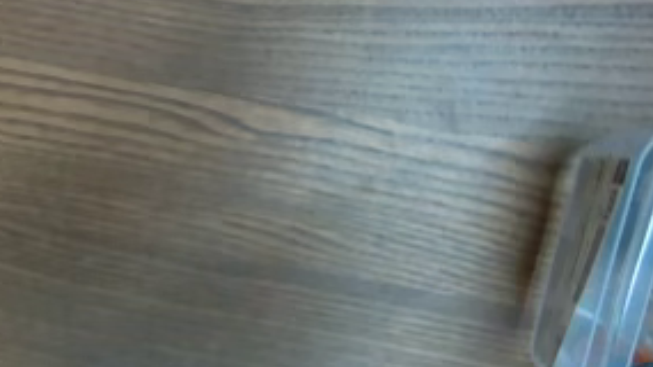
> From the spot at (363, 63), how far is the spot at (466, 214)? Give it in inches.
3.2 inches
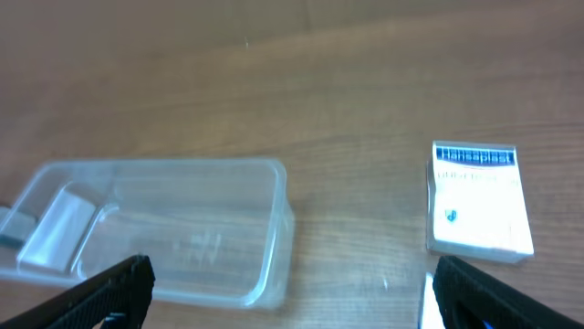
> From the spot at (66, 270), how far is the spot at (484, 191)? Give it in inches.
19.7 inches
